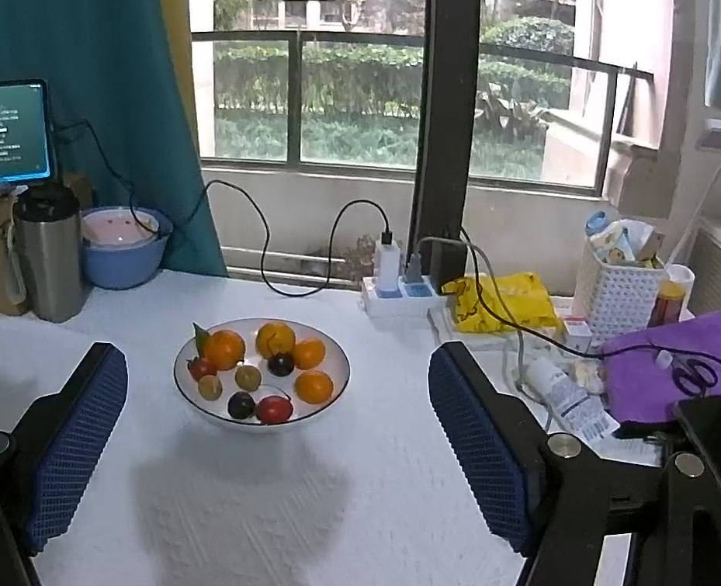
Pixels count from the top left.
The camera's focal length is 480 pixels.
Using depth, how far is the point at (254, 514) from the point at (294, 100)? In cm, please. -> Somewhere around 195.3 centimetres.
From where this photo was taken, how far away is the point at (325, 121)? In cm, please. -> 205.7 centimetres or so.
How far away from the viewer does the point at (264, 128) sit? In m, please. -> Looks like 2.083 metres.
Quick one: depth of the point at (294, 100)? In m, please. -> I'd say 1.993 metres.
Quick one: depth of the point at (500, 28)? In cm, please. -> Depth: 190.2 centimetres.
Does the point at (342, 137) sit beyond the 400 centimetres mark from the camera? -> no
